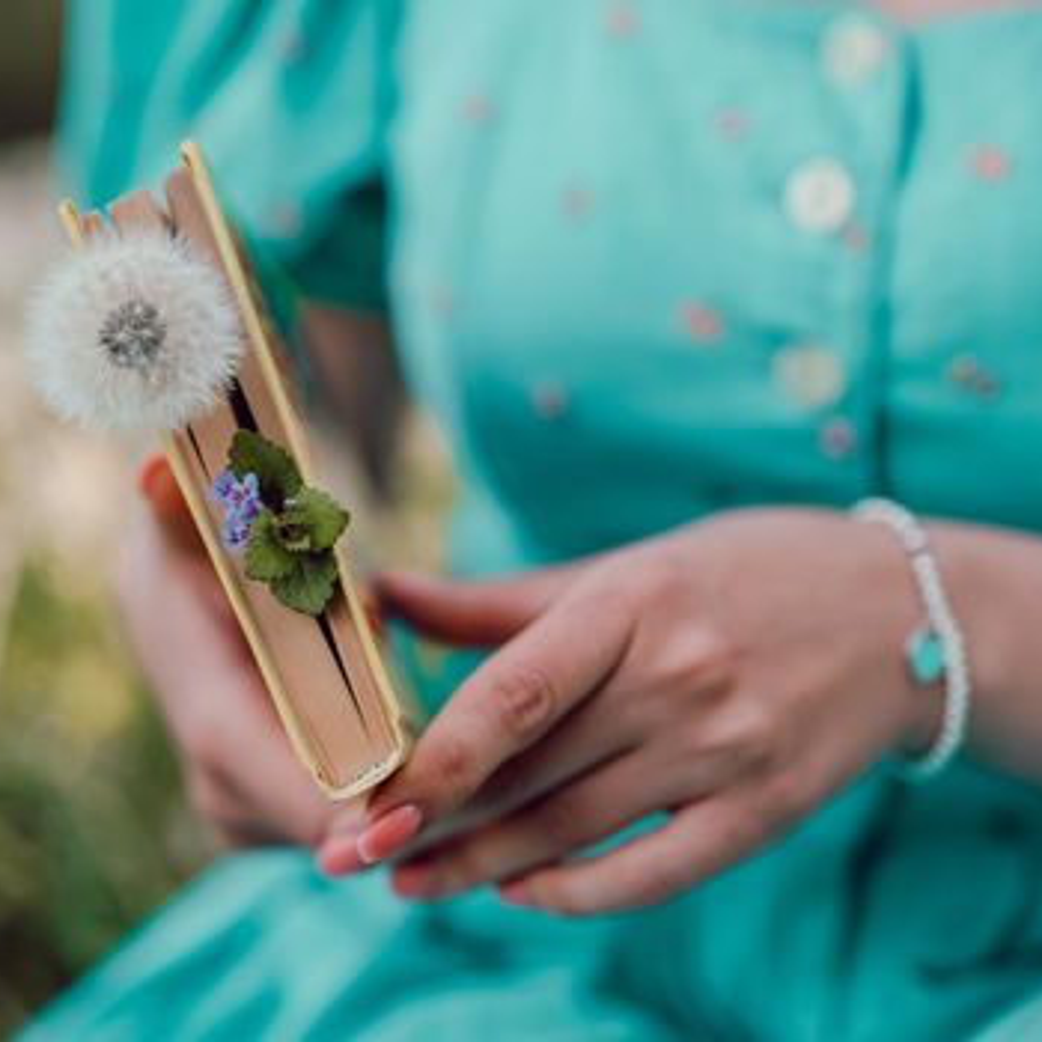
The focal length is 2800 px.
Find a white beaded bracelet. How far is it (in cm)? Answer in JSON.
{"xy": [930, 638], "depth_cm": 66.9}
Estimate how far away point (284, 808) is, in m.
0.70
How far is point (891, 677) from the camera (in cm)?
66.2
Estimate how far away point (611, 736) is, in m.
0.63
